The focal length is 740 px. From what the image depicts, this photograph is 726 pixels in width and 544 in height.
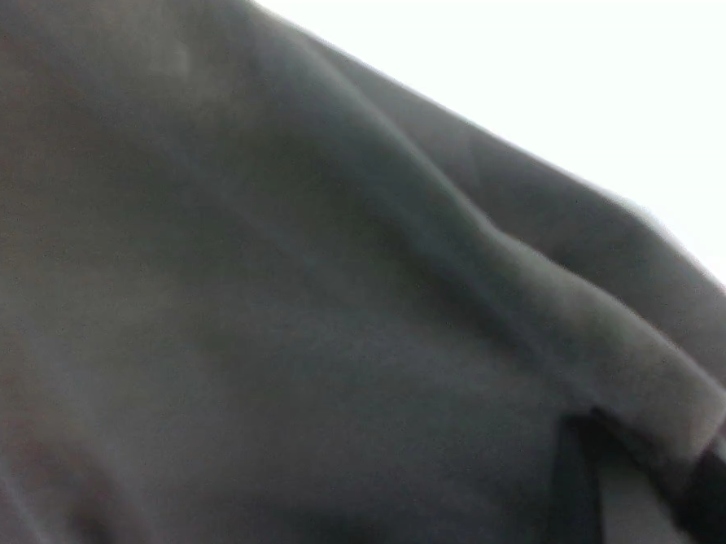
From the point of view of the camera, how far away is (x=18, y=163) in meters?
0.154

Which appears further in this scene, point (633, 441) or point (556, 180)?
point (556, 180)

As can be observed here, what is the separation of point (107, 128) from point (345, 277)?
0.186ft

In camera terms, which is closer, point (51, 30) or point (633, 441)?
point (633, 441)

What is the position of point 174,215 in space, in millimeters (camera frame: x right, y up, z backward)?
(-39, 12, -152)

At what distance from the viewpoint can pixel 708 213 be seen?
0.473 ft

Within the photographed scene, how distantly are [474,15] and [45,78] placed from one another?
0.086 meters

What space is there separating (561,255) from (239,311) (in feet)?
0.217

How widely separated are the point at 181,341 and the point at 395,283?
48 mm

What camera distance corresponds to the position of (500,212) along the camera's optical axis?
0.479ft

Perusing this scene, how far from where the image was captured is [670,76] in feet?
0.459

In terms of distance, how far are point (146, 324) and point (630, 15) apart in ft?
0.373

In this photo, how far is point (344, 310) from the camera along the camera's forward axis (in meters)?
0.148

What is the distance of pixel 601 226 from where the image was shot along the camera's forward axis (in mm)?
146

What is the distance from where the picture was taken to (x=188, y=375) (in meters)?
0.157

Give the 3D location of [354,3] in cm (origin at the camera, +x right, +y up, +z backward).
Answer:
(-0.2, 5.3, -14.7)

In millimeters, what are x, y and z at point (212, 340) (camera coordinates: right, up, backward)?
(-32, -14, -155)

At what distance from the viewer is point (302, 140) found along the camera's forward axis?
0.143m

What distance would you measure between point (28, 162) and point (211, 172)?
1.56 inches

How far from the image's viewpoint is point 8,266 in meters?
0.158

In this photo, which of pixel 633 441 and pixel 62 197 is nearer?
pixel 633 441
